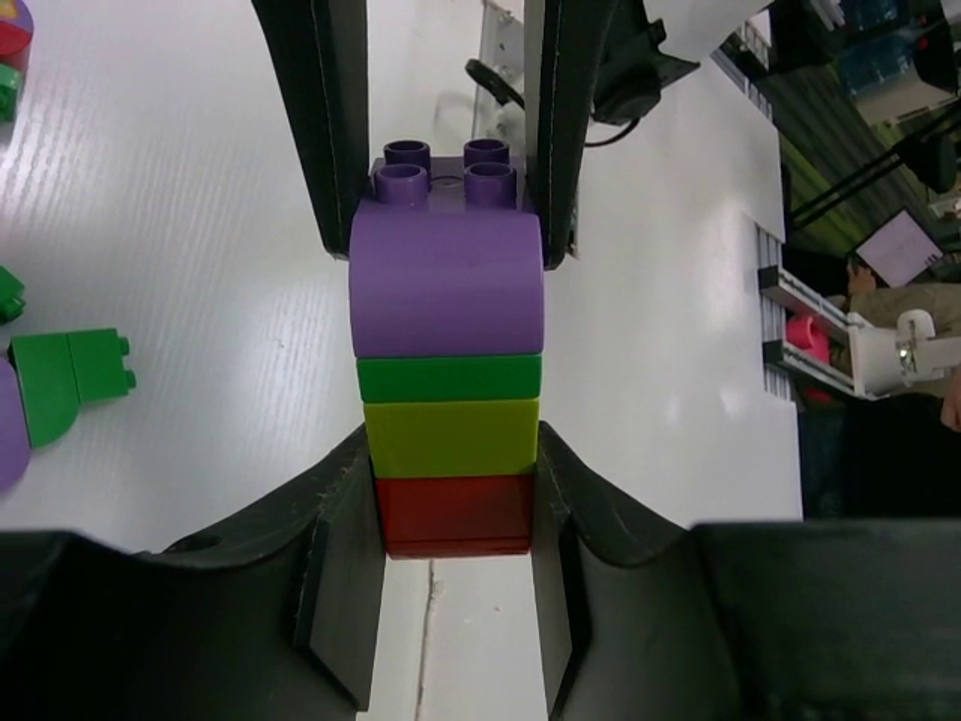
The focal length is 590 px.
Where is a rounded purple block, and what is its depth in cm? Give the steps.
Pixel: (15, 442)
Edges: (15, 373), (15, 482)
Size in the image = 482 - 373 = 109 px
True size ~ 4.4 cm
Depth = focal length * true size / size in the image = 590 * 4.4 / 109 = 23.8 cm
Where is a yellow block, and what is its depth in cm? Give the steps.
Pixel: (461, 439)
Edges: (369, 441), (537, 436)
Size in the image = sqrt((537 - 369)**2 + (441 - 436)**2) = 168 px
True size ~ 3.2 cm
Depth = focal length * true size / size in the image = 590 * 3.2 / 168 = 11.2 cm
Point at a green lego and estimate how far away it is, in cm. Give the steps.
Pixel: (98, 352)
Edges: (96, 329), (109, 399)
Size in the image = sqrt((109 - 96)**2 + (399 - 329)**2) = 71 px
True size ~ 3.2 cm
Depth = focal length * true size / size in the image = 590 * 3.2 / 71 = 26.6 cm
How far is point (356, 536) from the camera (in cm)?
10.2
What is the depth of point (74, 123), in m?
0.293
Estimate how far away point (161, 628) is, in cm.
4.7
